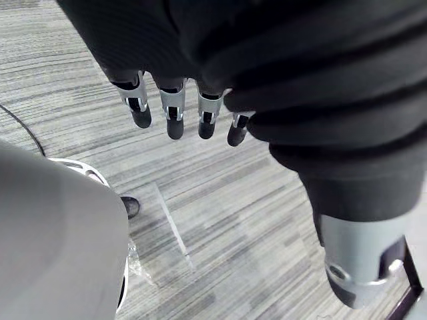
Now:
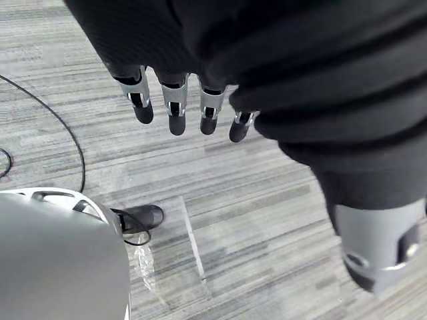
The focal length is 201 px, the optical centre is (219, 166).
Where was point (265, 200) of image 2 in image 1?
[233, 176]
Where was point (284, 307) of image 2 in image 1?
[260, 265]
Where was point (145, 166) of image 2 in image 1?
[113, 157]
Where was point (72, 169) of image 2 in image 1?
hidden
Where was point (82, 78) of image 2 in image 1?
[30, 73]
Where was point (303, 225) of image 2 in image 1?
[268, 194]
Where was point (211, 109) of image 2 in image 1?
moved
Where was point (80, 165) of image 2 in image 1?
hidden
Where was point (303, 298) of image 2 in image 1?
[275, 255]
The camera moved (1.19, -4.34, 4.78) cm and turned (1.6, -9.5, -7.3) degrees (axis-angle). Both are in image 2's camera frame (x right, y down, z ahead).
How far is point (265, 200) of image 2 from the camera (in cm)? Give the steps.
In image 1: (233, 176)
Lens distortion: small
Corrected for the turn = (233, 176) rotated by (-1.6, 9.5, 7.3) degrees = (265, 186)
Disparity in y = 186 - 200 = -14 px
Pixels from centre = 186 - 166 = 20 px
Depth = (focal length * move down - pixels from centre * move ahead) / disparity = (201 * (-4.34) - 20 * 4.78) / (-14) = (-872.34 - 95.6) / (-14) = -967.94 / (-14) = 69.1 cm
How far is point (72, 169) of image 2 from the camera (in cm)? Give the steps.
In image 1: hidden, so can't triangulate
Depth ≈ 53.8 cm
